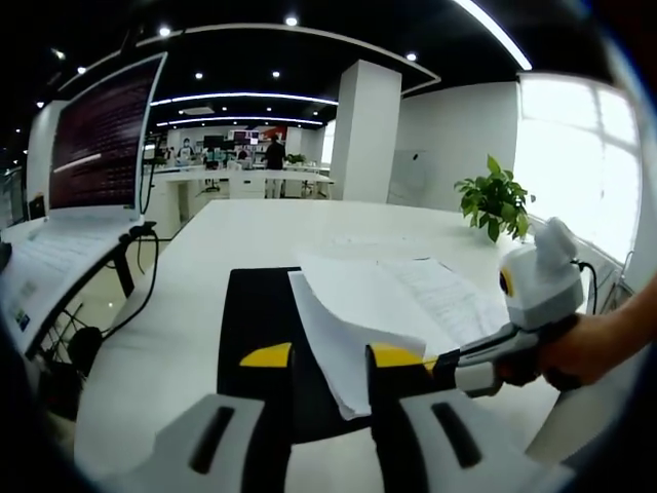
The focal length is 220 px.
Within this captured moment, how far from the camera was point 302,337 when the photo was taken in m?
0.254

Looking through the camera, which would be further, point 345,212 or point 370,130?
point 370,130

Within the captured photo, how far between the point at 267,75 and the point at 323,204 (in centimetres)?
421.6

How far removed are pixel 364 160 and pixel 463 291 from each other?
107.92 inches

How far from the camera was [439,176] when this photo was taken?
2.769 m

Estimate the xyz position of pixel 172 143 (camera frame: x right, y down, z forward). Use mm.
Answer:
(-4706, -3074, 4602)

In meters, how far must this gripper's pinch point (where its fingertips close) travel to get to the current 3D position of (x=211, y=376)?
0.163

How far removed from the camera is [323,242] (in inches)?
21.95

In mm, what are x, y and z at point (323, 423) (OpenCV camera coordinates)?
(-7, 161, 148)

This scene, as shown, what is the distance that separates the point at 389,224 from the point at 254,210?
53.3 centimetres

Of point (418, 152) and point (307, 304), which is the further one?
point (418, 152)

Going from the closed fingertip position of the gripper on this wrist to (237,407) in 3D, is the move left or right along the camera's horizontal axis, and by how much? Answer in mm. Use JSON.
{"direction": "left", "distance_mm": 33}

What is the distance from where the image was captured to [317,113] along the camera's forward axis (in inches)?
229.32

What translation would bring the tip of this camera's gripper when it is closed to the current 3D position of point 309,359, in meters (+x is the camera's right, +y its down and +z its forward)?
(-0.028, 0.070, 0.105)

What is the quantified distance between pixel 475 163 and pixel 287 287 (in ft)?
9.512

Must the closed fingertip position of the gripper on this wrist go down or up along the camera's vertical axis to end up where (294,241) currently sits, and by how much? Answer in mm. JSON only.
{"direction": "up", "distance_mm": 70}

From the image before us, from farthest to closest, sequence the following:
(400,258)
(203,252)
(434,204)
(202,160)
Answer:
(202,160) → (434,204) → (400,258) → (203,252)

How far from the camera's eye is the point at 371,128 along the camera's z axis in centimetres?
262.2

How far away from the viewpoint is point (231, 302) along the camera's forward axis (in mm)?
295

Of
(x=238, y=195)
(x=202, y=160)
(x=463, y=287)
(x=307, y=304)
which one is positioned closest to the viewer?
(x=307, y=304)

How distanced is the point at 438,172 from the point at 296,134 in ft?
16.277

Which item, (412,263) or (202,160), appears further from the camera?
(202,160)

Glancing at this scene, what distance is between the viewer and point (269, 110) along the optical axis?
214.85 inches

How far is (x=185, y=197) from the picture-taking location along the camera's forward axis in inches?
101.75

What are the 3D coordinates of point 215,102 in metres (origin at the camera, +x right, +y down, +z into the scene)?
(-3.166, -3.940, 4.290)

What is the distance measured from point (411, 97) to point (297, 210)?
3936mm

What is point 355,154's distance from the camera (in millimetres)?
2703
